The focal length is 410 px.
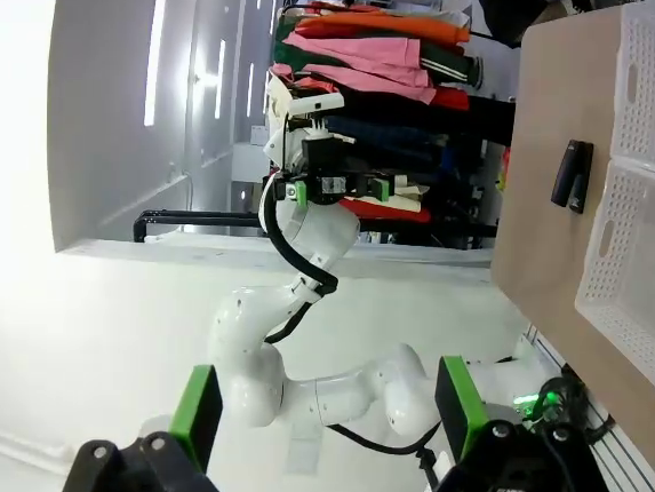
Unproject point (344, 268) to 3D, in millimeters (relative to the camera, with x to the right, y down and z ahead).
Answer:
(82, 106, 1973)

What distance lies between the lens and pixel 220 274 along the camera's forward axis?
175.0cm

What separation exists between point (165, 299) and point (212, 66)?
3.127 m

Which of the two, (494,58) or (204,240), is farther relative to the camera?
(494,58)

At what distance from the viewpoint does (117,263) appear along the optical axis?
1730 millimetres

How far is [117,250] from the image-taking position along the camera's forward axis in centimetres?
183.6

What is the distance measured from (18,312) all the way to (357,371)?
192.0cm

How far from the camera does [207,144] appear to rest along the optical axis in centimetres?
422.2

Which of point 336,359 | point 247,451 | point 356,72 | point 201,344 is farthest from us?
point 247,451

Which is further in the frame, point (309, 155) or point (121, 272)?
point (121, 272)

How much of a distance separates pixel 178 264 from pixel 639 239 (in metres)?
1.680

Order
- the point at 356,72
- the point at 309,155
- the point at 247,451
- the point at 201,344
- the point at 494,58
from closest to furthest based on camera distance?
the point at 309,155, the point at 356,72, the point at 201,344, the point at 247,451, the point at 494,58

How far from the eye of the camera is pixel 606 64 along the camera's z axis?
51.1cm

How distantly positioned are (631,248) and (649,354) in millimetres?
162

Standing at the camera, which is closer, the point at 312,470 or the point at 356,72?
the point at 356,72

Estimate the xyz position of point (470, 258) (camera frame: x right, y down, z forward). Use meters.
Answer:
(0.813, 0.067, 2.267)

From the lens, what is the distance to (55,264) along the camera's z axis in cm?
171.6

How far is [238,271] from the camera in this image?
1754 millimetres

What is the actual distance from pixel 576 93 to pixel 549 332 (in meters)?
0.434

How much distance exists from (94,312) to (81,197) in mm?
652

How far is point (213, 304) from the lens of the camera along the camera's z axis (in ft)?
5.838

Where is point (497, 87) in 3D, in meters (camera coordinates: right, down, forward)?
(1.216, -1.131, 2.644)

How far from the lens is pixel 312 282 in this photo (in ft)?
2.308
